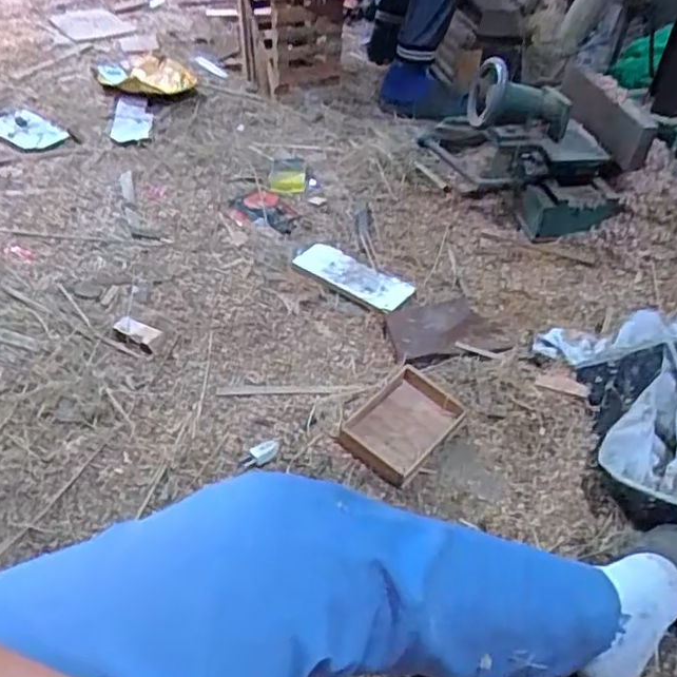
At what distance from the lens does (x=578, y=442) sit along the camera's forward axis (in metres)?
0.92

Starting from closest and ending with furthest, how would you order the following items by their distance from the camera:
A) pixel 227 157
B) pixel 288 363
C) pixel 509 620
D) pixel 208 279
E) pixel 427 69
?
pixel 509 620 < pixel 288 363 < pixel 208 279 < pixel 227 157 < pixel 427 69

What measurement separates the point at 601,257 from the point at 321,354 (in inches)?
21.19

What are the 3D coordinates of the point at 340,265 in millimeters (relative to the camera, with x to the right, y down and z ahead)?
(2, -133, 1193)

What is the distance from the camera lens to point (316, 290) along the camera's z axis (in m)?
1.15

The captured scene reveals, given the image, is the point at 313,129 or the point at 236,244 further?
the point at 313,129

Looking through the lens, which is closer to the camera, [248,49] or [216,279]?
[216,279]

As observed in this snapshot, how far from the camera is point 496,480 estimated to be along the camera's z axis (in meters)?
0.90

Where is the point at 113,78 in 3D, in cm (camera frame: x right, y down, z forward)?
(-57.2, -65.9, 166.8)

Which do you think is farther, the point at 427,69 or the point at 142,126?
the point at 427,69

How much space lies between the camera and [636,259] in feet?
3.80

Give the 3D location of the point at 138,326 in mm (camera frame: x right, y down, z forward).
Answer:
(-320, -19, 1039)

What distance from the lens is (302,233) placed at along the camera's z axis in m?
1.28

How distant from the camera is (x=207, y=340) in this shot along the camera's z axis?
1.05m

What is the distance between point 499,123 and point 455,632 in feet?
3.08

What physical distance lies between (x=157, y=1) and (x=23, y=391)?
5.416 feet

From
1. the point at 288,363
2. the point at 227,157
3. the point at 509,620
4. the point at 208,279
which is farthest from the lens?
the point at 227,157

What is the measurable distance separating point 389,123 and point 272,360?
834mm

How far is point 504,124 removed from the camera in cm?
120.0

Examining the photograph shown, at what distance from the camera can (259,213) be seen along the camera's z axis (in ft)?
4.29

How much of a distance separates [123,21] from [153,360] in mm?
1350

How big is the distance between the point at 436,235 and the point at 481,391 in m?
0.40

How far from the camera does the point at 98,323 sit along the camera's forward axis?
1.04m
